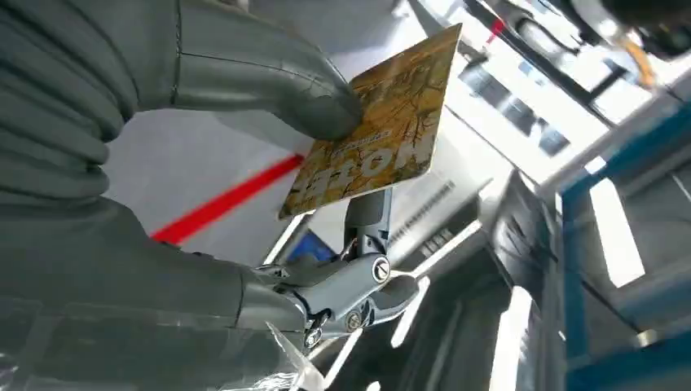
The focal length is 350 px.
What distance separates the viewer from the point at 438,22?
3.296 meters

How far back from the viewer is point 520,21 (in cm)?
166.7

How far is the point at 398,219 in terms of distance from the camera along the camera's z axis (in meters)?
6.112
